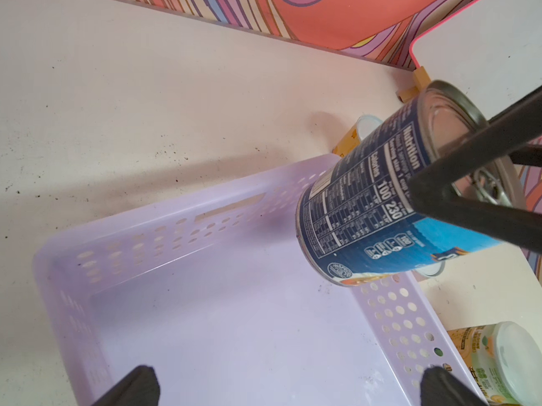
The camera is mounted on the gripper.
The Progresso soup can @ (366,238) — how much sideways and how much up or down to line up?
1: right: 0.045 m, then up: 0.009 m 2: left: 0.045 m, then up: 0.009 m
1
How much reach is still needed along the approach axis to get level with the lavender basket @ (288,359)?
1: 0.055 m 2: 0.260 m 3: 0.025 m 4: 0.119 m
4
Would a 0.04 m advance of the TCP along its approach vector fall short of the Progresso soup can @ (366,238)?
1: Yes 2: No
1
